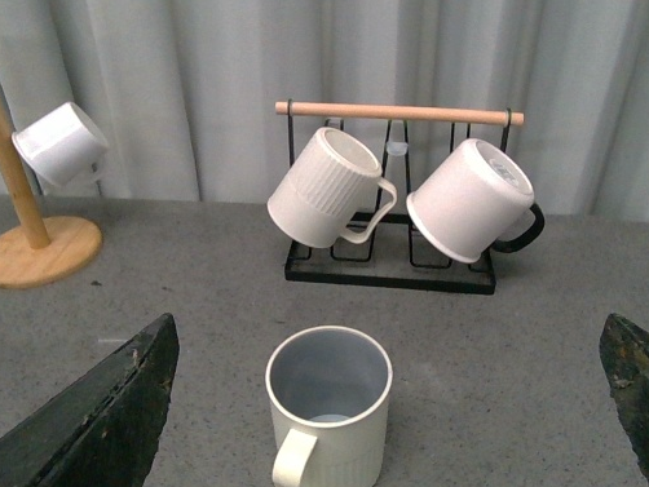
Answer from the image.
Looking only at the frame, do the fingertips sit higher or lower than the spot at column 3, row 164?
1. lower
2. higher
1
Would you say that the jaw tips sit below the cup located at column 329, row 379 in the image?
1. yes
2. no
2
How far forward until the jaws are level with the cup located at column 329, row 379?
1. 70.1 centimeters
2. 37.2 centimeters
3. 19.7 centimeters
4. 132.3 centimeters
3
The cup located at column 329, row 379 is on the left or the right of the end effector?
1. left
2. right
1
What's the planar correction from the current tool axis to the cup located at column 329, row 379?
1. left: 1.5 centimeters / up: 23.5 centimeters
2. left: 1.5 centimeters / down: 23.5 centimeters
2
